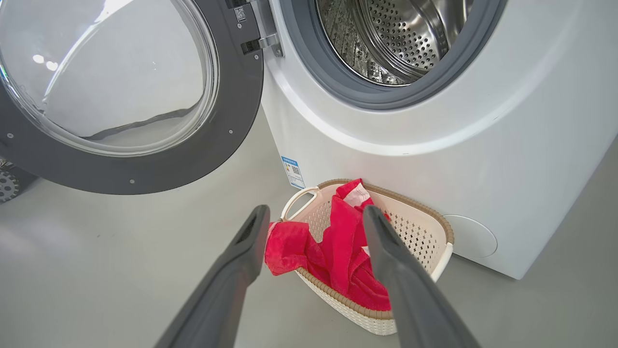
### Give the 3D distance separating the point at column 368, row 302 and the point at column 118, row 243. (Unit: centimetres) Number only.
85.5

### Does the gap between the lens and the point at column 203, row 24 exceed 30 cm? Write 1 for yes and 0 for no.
1

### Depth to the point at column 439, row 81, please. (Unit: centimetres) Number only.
32.6

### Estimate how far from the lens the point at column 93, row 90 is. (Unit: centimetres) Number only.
35.7

